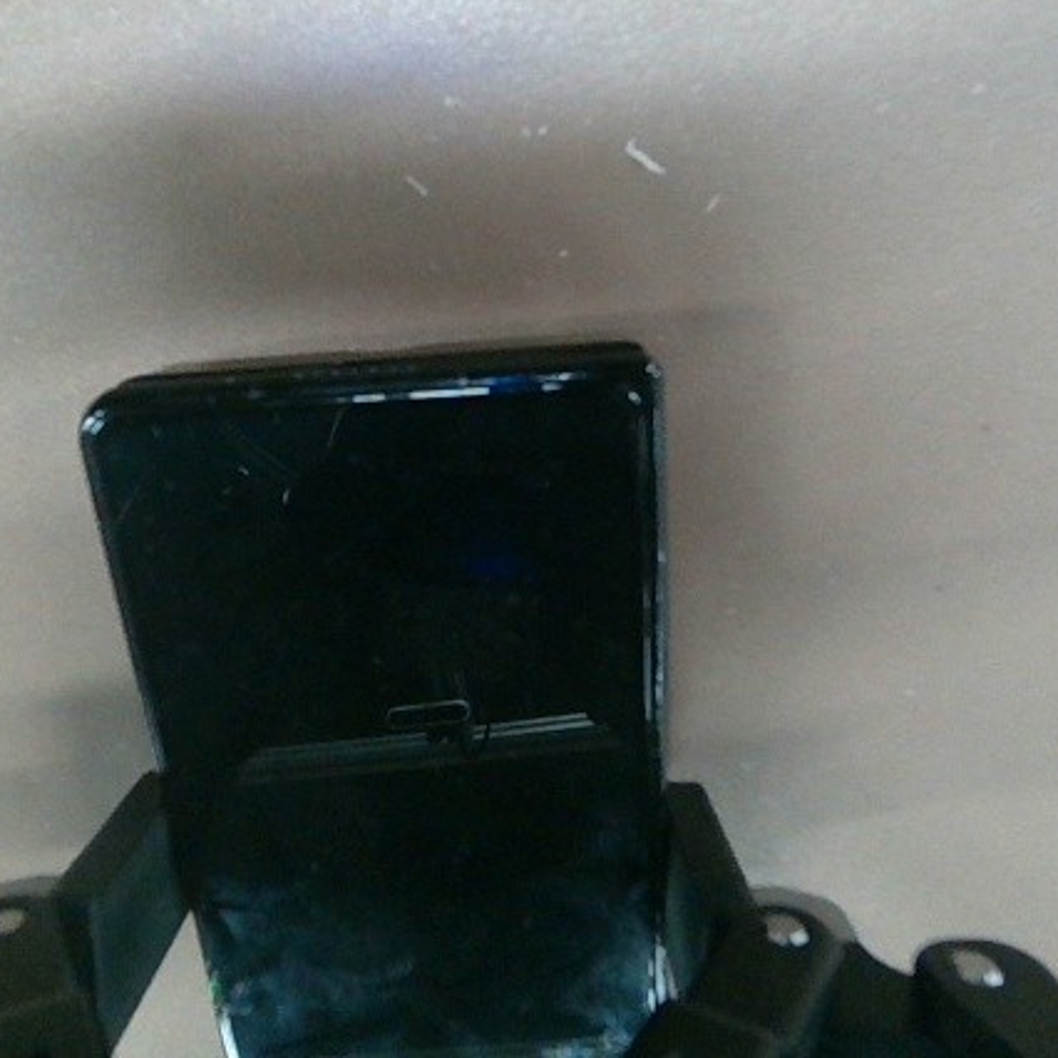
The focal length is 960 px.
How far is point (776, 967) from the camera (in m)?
0.10
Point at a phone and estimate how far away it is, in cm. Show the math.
Location: (386, 562)
Edge pixels: (147, 706), (661, 698)
Size in the image = √((661 - 147)² + (706 - 698)²) = 514 px
Physical size ≈ 6.8 cm
Distance from the camera = focal length · physical size / size in the image = 960 · 6.8 / 514 = 12.7 cm
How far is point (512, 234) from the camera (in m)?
0.12
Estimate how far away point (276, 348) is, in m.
0.13
